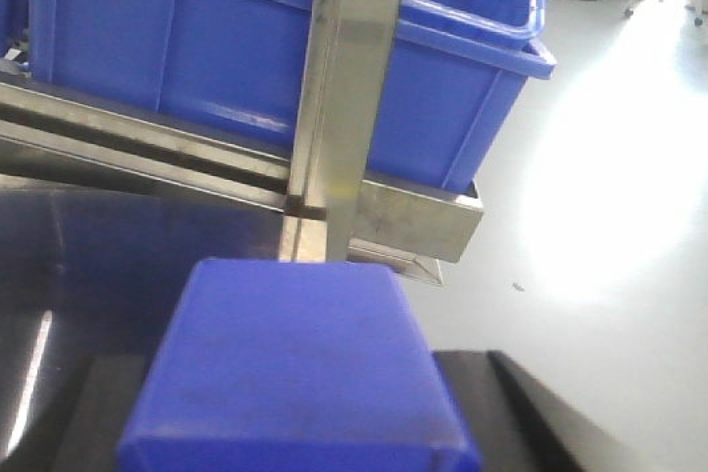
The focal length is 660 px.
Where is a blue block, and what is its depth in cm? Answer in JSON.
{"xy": [295, 432], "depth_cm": 7.8}
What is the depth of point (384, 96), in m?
0.599
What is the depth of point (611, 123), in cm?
272.5
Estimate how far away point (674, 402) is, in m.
1.482
